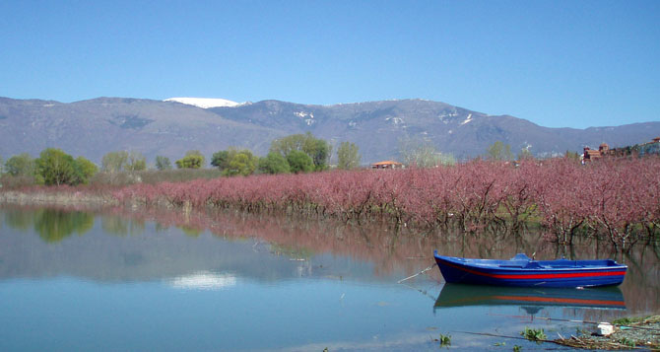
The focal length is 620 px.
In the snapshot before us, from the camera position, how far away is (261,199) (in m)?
40.3

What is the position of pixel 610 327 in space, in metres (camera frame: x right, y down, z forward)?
(4.37, 2.37, 9.67)

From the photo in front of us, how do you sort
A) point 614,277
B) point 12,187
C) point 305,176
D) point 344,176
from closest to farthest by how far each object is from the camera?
1. point 614,277
2. point 344,176
3. point 305,176
4. point 12,187

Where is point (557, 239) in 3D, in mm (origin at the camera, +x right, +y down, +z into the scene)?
(7469, 2074, 20406)

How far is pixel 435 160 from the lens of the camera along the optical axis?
5494 centimetres

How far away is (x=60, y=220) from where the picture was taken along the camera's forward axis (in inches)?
1330

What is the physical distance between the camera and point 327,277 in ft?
51.1

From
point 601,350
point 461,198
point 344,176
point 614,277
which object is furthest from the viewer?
point 344,176

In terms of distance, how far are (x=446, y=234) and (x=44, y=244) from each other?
14987mm

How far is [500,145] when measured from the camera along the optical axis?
59312 millimetres

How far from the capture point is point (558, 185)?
68.0 feet

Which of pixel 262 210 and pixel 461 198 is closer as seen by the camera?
pixel 461 198

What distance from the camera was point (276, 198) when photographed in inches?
1495

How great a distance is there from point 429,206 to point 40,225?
1932cm

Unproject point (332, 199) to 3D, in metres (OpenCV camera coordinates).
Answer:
(0.12, 1.14, 30.00)

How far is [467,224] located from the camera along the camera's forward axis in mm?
24484

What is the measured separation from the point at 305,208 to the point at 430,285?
2312cm

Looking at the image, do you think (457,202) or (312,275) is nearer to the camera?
(312,275)

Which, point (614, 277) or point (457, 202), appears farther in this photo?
point (457, 202)

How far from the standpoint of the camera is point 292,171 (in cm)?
6316

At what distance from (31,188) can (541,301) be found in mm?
51202

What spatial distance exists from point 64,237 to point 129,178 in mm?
39577

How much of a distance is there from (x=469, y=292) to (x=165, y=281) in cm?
740
